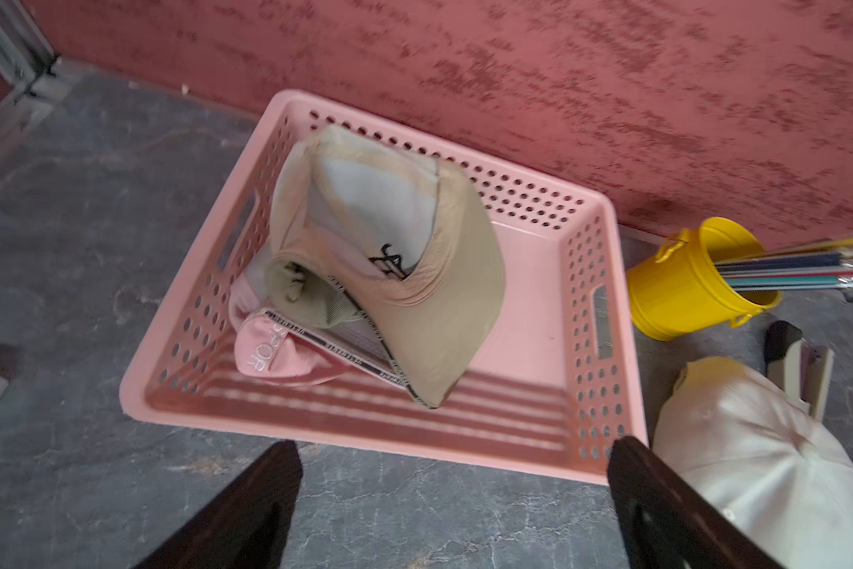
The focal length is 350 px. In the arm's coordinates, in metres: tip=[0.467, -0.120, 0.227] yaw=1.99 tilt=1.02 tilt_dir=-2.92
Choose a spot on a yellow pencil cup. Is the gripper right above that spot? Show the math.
Yellow pencil cup: at (681, 297)
Where the gripper would land: (372, 465)
Error right in the picture ≈ 0.290 m
Error up in the picture ≈ 0.139 m
Picture right, in the arm's axes = (cos(yaw), sin(yaw)) = (cos(1.99), sin(1.99)) = (-0.407, 0.913)
Picture up, in the arm's axes = (-sin(yaw), cos(yaw)) = (-0.913, -0.407)
Move = error right * picture right + error up * picture up = 0.290 * (-0.407, 0.913) + 0.139 * (-0.913, -0.407) = (-0.245, 0.208) m
Goal = tip + move = (0.467, -0.120) + (-0.245, 0.208) = (0.222, 0.088) m
Distance to move = sqrt((-0.245)^2 + 0.208^2) = 0.321 m
Lined up (within 0.02 m)? 0.321 >= 0.02, so no
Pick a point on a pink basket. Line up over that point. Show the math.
Pink basket: at (541, 404)
Where the gripper would land: (372, 465)
Error right in the picture ≈ 0.155 m
Error up in the picture ≈ 0.047 m
Picture right, in the arm's axes = (cos(yaw), sin(yaw)) = (cos(1.99), sin(1.99)) = (-0.407, 0.913)
Picture up, in the arm's axes = (-sin(yaw), cos(yaw)) = (-0.913, -0.407)
Move = error right * picture right + error up * picture up = 0.155 * (-0.407, 0.913) + 0.047 * (-0.913, -0.407) = (-0.106, 0.122) m
Goal = tip + move = (0.467, -0.120) + (-0.106, 0.122) = (0.361, 0.002) m
Distance to move = sqrt((-0.106)^2 + 0.122^2) = 0.162 m
Lined up before moving (within 0.02 m)? 0.162 >= 0.02, so no
